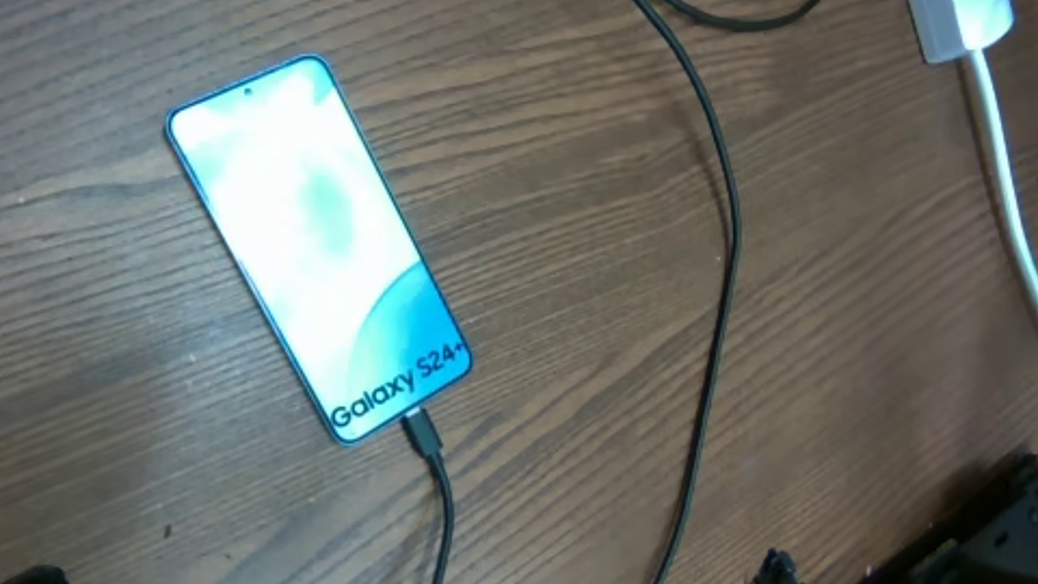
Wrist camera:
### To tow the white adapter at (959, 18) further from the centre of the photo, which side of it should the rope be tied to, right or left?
right

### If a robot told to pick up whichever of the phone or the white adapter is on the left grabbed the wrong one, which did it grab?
the white adapter

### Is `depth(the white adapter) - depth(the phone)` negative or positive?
positive

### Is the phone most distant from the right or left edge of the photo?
right

